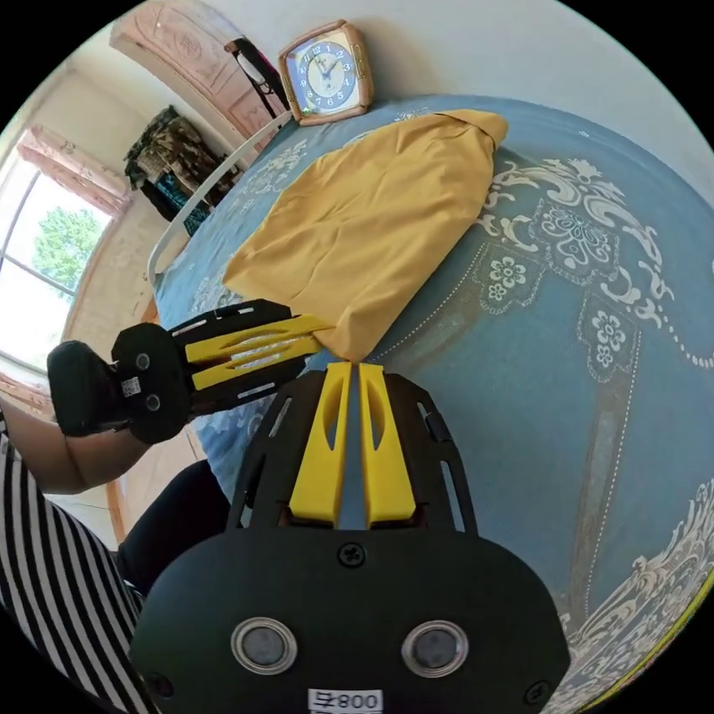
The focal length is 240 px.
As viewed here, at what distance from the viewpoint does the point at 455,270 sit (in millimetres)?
234

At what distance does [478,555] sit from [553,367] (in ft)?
0.637

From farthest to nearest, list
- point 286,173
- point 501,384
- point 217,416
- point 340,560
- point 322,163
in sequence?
point 286,173
point 322,163
point 217,416
point 501,384
point 340,560

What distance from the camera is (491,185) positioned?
0.811ft

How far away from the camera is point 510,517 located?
13.8 cm

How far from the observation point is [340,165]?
37.9cm

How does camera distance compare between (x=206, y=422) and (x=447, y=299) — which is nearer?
(x=447, y=299)

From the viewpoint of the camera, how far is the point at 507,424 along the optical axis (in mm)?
168

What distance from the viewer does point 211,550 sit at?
0.038m

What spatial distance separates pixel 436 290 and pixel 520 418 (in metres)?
0.149

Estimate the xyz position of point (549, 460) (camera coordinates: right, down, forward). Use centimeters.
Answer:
(15.7, 8.0, 14.1)

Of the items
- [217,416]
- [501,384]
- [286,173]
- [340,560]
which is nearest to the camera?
[340,560]

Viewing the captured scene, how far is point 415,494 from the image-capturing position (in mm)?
62

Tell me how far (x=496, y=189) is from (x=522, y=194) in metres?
0.037

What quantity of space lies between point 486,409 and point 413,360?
81 mm

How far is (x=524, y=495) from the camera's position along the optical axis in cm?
14.0

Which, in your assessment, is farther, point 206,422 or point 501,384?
point 206,422

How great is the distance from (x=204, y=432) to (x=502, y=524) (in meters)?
0.400

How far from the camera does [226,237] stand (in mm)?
574

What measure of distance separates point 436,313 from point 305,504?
212mm

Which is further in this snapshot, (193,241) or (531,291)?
(193,241)

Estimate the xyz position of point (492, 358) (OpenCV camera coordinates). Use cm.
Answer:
(12.0, 0.0, 19.0)

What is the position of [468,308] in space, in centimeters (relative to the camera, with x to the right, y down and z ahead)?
(10.9, -4.8, 21.5)
